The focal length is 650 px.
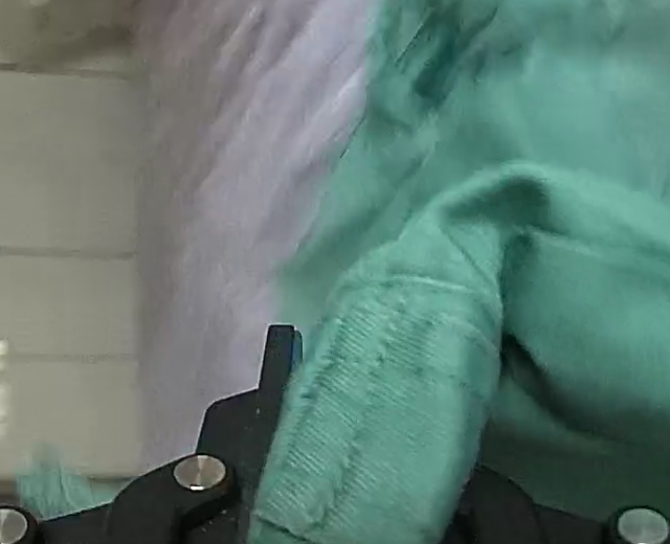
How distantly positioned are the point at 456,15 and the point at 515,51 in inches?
1.85

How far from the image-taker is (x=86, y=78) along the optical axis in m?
2.40

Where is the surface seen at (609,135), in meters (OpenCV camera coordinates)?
(0.124, -0.058, 0.268)

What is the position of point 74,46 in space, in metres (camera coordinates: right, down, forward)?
(-1.038, -0.873, 2.314)

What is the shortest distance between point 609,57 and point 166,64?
3.537 ft

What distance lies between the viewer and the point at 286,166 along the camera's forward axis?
0.62 meters

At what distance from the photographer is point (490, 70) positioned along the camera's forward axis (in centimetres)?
34.3

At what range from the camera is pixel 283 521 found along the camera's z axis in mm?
76

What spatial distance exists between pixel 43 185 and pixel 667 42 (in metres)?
2.36

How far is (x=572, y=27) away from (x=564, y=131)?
0.05 m

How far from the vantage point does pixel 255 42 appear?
2.377 ft

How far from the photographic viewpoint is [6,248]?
2.12 meters

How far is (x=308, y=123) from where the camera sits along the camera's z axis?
0.58 m

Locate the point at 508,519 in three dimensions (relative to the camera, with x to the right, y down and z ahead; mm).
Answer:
(23, 33, 80)

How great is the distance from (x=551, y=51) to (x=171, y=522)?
11.48 inches

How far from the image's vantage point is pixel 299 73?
608mm

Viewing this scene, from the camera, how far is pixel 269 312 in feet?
2.08

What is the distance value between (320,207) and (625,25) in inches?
12.63
